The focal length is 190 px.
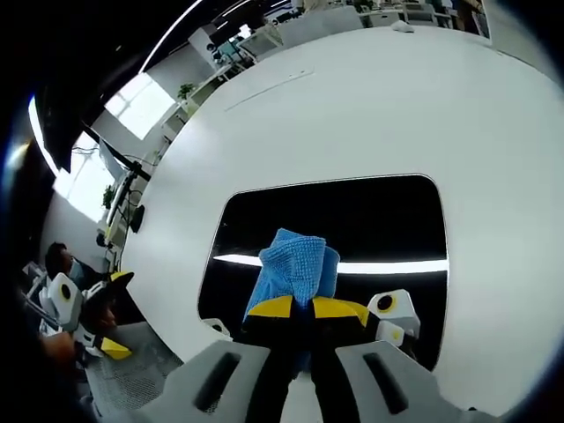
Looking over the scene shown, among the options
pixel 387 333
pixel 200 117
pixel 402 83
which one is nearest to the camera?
pixel 387 333

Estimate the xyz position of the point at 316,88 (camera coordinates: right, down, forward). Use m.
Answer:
(0.047, -0.240, 0.295)

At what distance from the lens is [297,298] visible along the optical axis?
0.10m

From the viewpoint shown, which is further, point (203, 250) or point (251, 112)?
point (251, 112)

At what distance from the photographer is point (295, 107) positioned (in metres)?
0.29

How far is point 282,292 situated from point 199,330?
5.73 inches

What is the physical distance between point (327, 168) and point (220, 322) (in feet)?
0.64

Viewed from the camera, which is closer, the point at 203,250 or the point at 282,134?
the point at 203,250

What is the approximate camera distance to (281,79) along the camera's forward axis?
1.359 feet

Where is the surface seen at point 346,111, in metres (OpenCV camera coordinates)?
(0.075, -0.141, 0.220)

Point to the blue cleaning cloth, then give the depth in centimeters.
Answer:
(293, 269), 11.1 centimeters

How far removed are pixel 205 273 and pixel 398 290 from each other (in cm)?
19.6

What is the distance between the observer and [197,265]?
0.701 ft

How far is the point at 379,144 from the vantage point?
16.9 cm

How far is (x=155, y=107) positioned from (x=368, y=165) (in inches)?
220.77

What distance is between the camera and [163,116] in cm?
354.8

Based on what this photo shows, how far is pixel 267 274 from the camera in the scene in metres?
0.12

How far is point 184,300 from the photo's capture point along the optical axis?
7.79 inches
